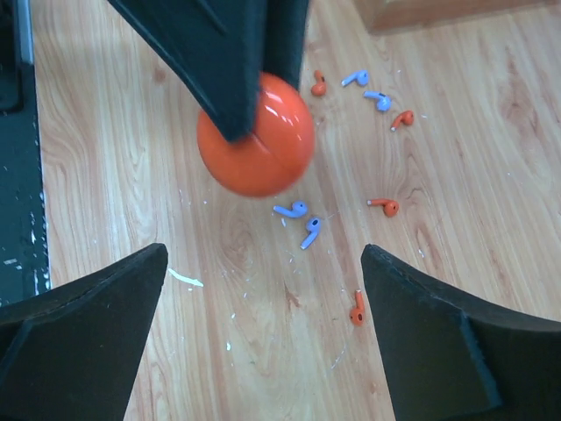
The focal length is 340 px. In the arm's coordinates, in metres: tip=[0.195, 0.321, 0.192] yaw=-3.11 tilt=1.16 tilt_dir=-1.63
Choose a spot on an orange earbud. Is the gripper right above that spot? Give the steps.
Orange earbud: pixel (390, 205)
Spot straight below the gripper: (231, 281)
Gap right in the picture ≈ 0.160 m
Gap up in the picture ≈ 0.080 m
Picture right, in the arm's axes = (cos(yaw), sin(yaw)) = (cos(-3.11), sin(-3.11)) = (-1.000, -0.032)
Picture up, in the arm's axes = (-sin(yaw), cos(yaw)) = (0.032, -1.000)
Move = gap right × picture right + gap up × picture up = 0.160 × (-1.000, -0.032) + 0.080 × (0.032, -1.000) = (-0.157, -0.085) m
Target = tip + move = (0.195, 0.321) + (-0.157, -0.085) = (0.038, 0.236) m
Distance to move = √((-0.157)² + (-0.085)²) = 0.179 m
Lined up (within 0.02 m)? 0.179 ≥ 0.02, so no
